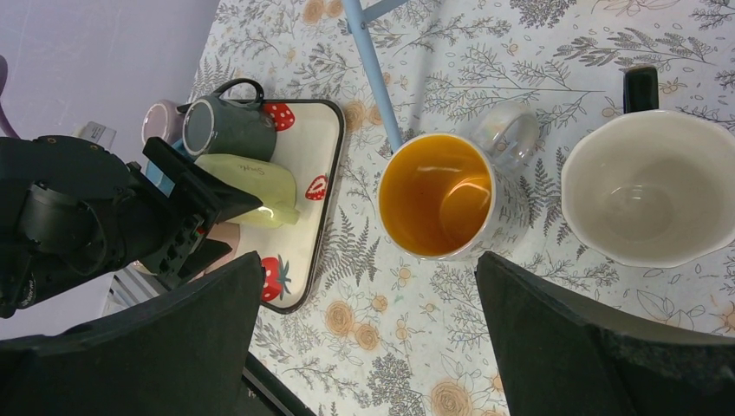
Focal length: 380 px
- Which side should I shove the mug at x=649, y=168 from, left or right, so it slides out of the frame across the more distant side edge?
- right
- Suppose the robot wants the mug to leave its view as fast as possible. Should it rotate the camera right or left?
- left
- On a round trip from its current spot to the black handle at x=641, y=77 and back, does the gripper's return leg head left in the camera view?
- yes
